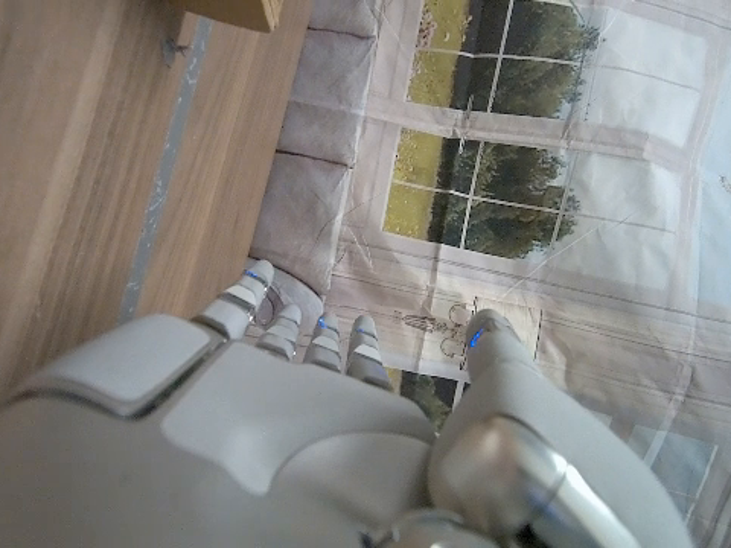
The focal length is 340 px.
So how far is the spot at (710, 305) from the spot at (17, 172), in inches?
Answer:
approx 29.9 inches
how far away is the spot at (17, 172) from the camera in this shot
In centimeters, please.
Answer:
Roughly 13.2 centimeters from the viewpoint.
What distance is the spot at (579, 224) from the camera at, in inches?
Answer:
Approximately 20.3 inches.
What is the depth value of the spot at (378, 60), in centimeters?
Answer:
The depth is 53.5 centimeters.
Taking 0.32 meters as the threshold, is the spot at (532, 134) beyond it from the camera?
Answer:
Yes.
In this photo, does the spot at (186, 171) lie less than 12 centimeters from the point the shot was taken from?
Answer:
No.
